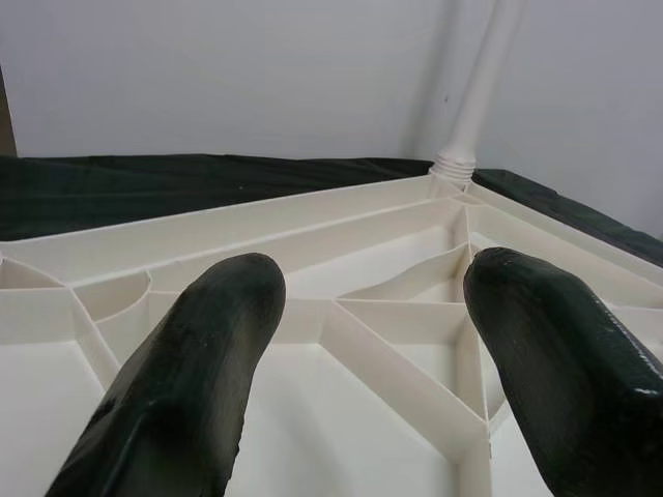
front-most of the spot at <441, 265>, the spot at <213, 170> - The spot at <441, 265>.
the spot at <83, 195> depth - 35 cm.
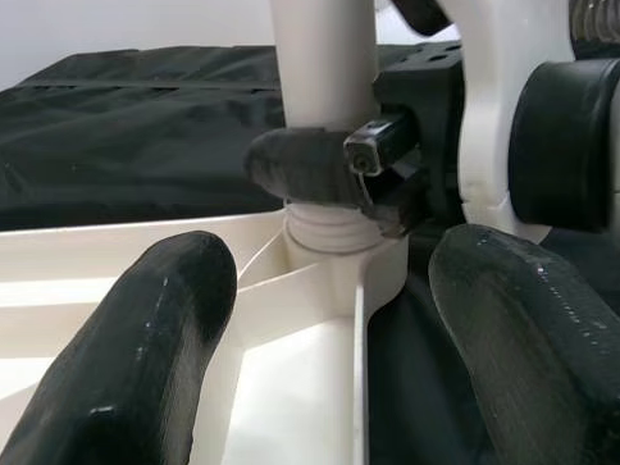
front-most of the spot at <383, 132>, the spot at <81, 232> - The spot at <383, 132>.
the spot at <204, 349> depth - 8 cm.
